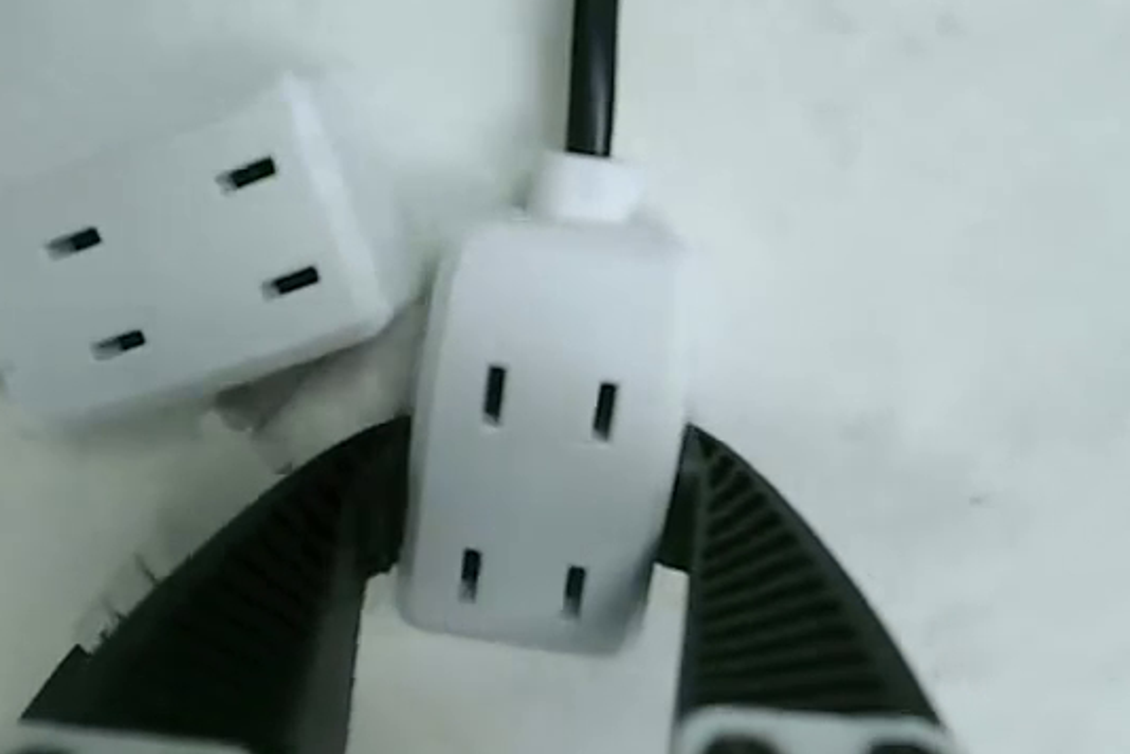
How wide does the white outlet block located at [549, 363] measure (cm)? 3.2 cm
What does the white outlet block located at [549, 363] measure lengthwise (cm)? 6.0 cm
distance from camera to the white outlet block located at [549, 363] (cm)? 11.2 cm
